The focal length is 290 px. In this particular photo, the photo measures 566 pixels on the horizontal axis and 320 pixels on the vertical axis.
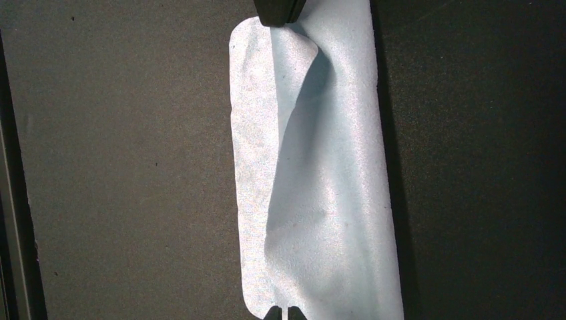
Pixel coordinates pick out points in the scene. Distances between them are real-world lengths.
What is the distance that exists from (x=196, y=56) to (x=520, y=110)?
0.455 feet

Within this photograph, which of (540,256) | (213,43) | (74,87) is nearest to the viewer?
(540,256)

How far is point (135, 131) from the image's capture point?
14.8 cm

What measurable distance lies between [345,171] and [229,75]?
0.069 m

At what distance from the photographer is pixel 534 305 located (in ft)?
0.347

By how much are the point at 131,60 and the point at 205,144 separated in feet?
0.203

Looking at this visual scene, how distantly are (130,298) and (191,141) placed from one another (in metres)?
0.089

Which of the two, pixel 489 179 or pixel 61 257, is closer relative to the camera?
pixel 489 179

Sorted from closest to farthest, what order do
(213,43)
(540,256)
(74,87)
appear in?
(540,256)
(213,43)
(74,87)

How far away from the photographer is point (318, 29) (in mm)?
117

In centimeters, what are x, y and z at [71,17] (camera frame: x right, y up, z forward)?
(-11.6, 8.0, 15.9)

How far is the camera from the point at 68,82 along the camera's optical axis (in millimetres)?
159

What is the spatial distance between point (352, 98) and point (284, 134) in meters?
0.031

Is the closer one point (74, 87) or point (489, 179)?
point (489, 179)

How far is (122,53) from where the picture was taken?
0.151 metres

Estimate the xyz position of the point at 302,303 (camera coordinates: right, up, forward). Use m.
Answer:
(0.009, -0.059, 0.119)

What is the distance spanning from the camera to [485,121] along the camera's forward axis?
0.361 feet

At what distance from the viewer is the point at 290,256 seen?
0.120m

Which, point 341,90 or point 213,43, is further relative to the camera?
point 213,43

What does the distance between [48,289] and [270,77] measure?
6.76 inches

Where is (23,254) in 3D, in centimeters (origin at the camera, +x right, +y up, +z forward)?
(-14.9, -5.4, 16.6)

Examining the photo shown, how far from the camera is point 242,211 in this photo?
0.133 m

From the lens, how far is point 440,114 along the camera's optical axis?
11.4 cm
